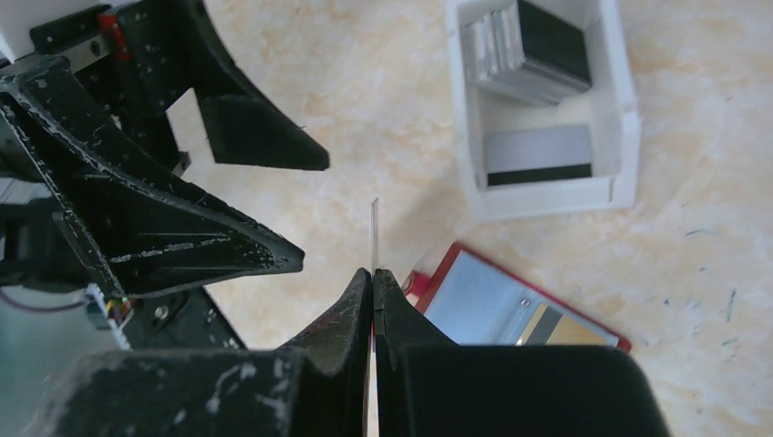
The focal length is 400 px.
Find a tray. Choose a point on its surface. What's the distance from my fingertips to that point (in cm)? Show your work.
Where the fingertips would meet: at (376, 275), depth ≈ 14.9 cm
Tray: at (620, 118), depth ≈ 26.1 cm
Ahead = object depth − fingertip depth = 26.1 − 14.9 = 11.2 cm
Right of the fingertips ≈ 16.0 cm
Down from the fingertips ≈ -8.9 cm
Total distance = √(ahead² + right² + down²) = √(11.2² + 16.0² + (-8.9)²) = 21.5 cm
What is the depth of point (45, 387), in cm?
51.3
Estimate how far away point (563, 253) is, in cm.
32.7
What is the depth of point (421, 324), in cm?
9.1
